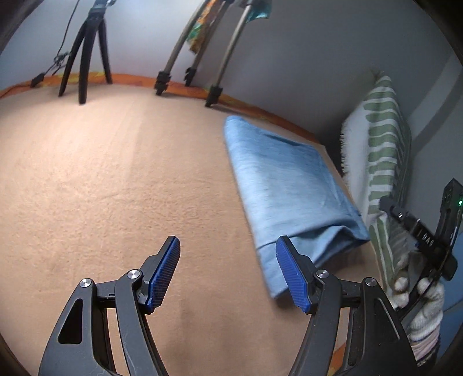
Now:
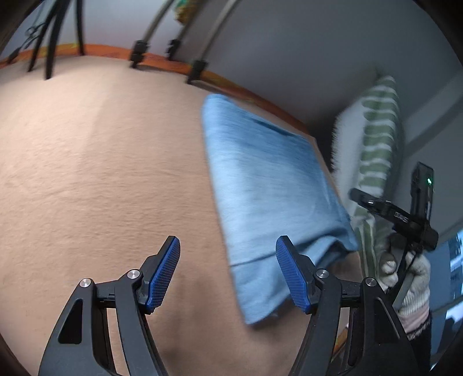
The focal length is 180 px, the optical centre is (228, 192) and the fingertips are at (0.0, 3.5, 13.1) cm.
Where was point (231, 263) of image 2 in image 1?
[257, 246]
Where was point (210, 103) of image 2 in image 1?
[229, 124]
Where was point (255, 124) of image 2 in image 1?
[268, 138]
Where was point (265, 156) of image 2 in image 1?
[278, 163]
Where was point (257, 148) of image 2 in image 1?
[271, 158]
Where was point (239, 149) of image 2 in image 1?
[256, 159]
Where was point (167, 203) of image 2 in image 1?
[203, 203]
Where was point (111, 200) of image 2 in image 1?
[159, 201]
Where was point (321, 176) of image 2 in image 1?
[329, 178]
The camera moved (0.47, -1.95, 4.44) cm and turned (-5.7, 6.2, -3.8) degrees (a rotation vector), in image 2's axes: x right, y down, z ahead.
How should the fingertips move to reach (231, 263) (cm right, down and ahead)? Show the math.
Match in image 1: (257, 246)
Lens distortion: small
Corrected for the turn = (257, 246) rotated by (5.7, -6.2, 3.8) degrees = (234, 228)
Disparity in y = 228 - 263 = -35 px
Pixels from centre = 228 - 192 = 36 px
Depth = (focal length · move down - pixels from centre · move ahead) / disparity = (180 · (-1.95) - 36 · 4.44) / (-35) = (-351 - 159.84) / (-35) = -510.84 / (-35) = 14.6 cm
Right of the camera ≈ 0.3 cm
Down from the camera ≈ 6.1 cm
From the fingertips = (right, down, depth) - fingertips = (0.3, 6.1, 14.6) - (0.0, 3.5, 13.1) = (0.3, 2.6, 1.5) cm
Is that point where the fingertips would close? no
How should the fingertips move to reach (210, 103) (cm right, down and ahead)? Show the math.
Match in image 1: (229, 124)
Lens distortion: small
Corrected for the turn = (229, 124) rotated by (5.7, -6.2, 3.8) degrees = (214, 102)
Disparity in x = 214 - 210 = 4 px, too small to triangulate
Depth by eye ≈ 20.6 cm
Right of the camera ≈ -2.3 cm
Down from the camera ≈ -11.2 cm
From the fingertips = (right, down, depth) - fingertips = (-2.3, -11.2, 20.6) - (0.0, 3.5, 13.1) = (-2.3, -14.7, 7.5) cm
Is that point where the fingertips would close? no
